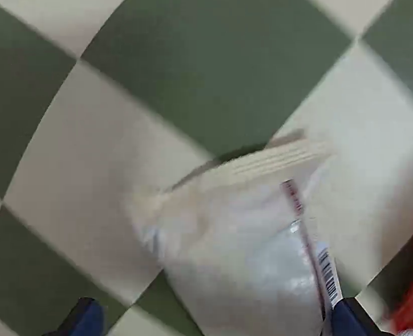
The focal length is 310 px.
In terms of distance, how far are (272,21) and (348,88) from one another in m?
0.04

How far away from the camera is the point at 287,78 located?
10.1 centimetres

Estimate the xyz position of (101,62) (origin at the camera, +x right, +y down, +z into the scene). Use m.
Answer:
(-0.037, -0.038, 0.100)

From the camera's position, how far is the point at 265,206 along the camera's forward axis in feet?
0.34

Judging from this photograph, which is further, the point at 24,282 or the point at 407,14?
the point at 24,282

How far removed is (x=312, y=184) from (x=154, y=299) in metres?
0.08

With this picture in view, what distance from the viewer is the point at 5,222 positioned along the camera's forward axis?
0.370 ft

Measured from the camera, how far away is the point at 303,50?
0.323 ft

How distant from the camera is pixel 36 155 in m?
0.11

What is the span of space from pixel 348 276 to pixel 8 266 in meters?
0.15

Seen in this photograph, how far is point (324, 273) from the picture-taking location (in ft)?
0.36

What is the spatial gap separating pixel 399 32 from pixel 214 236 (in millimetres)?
107

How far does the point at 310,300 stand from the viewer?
110 mm

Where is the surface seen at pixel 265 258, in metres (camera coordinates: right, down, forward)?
(0.022, 0.033, 0.108)

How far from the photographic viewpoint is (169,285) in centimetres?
11.7
